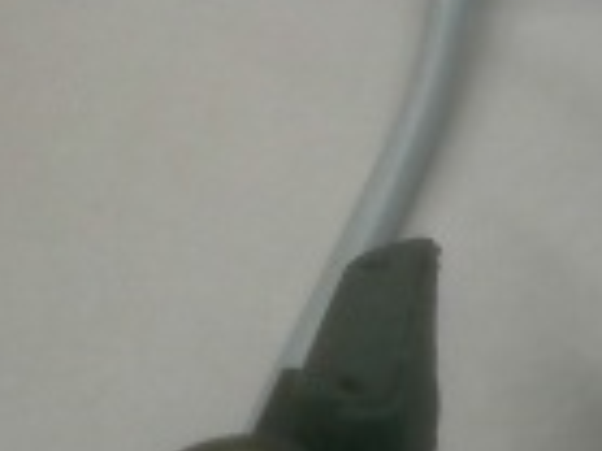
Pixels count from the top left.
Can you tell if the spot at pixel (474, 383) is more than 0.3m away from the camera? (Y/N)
N

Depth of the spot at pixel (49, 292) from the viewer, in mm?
About 164mm

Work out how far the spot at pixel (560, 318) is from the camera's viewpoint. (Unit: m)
About 0.136m

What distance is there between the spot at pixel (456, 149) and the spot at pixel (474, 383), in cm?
About 4.0cm

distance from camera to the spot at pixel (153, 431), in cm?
About 14.7cm

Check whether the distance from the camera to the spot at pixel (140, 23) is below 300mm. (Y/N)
Y

